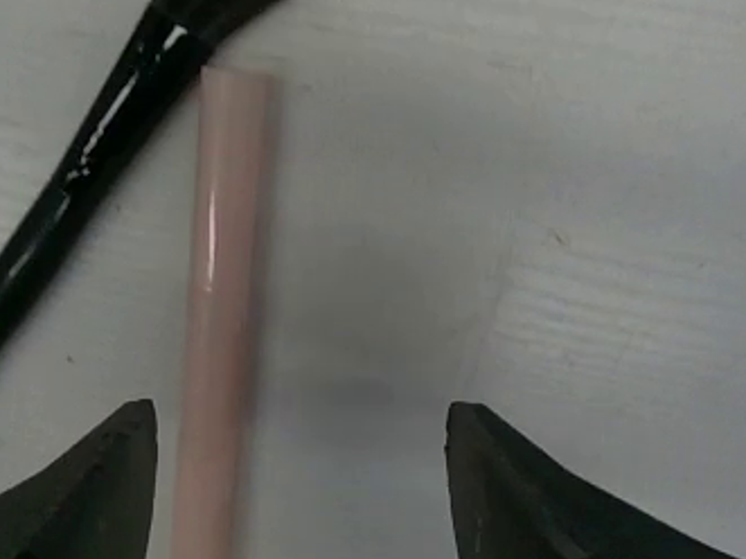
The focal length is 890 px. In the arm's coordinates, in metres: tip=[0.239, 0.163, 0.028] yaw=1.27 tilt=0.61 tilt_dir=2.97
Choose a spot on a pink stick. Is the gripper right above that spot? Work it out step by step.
Pink stick: pixel (215, 327)
Where the gripper would land: (315, 352)
Gap right in the image ≈ -0.020 m
Gap up in the image ≈ 0.007 m
Image right, in the arm's axes = (cos(yaw), sin(yaw)) = (cos(1.27), sin(1.27)) = (0.296, 0.955)
Image up, in the arm's axes = (-sin(yaw), cos(yaw)) = (-0.955, 0.296)
Move = gap right × image right + gap up × image up = -0.020 × (0.296, 0.955) + 0.007 × (-0.955, 0.296) = (-0.013, -0.017) m
Target = tip + move = (0.239, 0.163) + (-0.013, -0.017) = (0.226, 0.146) m
Length of the move = √((-0.013)² + (-0.017)²) = 0.021 m
Lined up (within 0.02 m)? 0.021 ≥ 0.02, so no
